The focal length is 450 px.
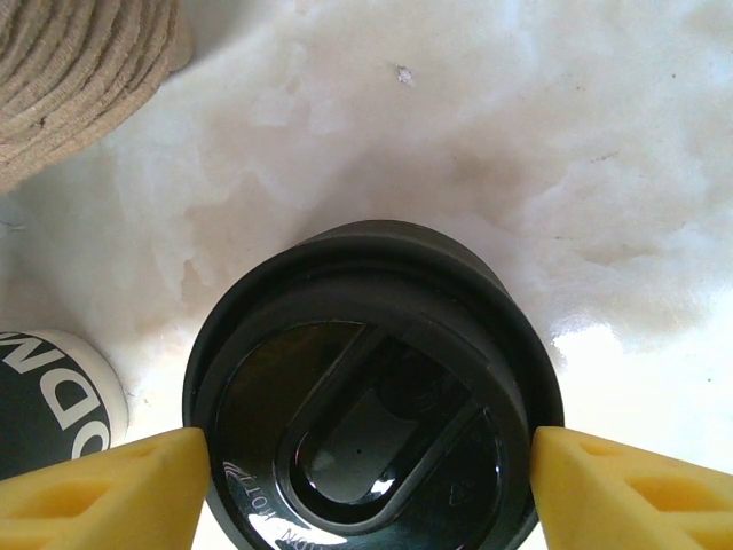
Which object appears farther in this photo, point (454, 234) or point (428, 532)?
point (454, 234)

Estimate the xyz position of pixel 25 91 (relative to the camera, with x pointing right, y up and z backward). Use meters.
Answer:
(-0.059, 0.033, -0.077)

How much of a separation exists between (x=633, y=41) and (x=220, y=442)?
144mm

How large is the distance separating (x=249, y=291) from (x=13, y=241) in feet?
0.394

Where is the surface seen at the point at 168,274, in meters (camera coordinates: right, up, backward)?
(-0.068, 0.002, -0.153)

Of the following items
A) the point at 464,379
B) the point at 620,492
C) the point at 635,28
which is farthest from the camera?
the point at 635,28

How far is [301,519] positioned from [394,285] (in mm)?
55

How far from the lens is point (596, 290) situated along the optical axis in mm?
133

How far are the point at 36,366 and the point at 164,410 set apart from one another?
1.73 inches

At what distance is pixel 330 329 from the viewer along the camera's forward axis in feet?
0.287

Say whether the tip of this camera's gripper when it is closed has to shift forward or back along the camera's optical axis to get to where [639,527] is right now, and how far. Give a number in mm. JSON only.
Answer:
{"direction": "back", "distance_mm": 35}

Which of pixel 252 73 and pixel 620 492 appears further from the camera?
pixel 252 73

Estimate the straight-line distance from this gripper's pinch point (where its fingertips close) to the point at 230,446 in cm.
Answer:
3.0

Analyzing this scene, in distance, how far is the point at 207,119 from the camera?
0.141m

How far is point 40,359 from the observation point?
142mm

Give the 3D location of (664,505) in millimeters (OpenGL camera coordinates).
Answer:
(48, -37, -72)

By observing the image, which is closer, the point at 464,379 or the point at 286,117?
the point at 464,379

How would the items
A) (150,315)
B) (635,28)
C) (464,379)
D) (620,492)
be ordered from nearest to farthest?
1. (620,492)
2. (464,379)
3. (635,28)
4. (150,315)

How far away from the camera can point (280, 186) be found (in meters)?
0.141

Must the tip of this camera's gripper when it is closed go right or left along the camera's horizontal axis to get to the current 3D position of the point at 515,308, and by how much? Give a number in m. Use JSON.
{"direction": "right", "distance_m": 0.031}

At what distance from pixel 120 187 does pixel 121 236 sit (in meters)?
0.017

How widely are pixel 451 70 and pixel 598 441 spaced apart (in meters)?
0.102

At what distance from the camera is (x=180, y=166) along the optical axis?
14.5 cm

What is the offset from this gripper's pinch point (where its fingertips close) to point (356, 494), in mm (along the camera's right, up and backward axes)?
(-3, -11, -3)

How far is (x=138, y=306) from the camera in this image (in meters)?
0.158

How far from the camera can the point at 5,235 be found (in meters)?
0.161

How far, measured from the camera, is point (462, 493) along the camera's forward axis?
0.093 meters
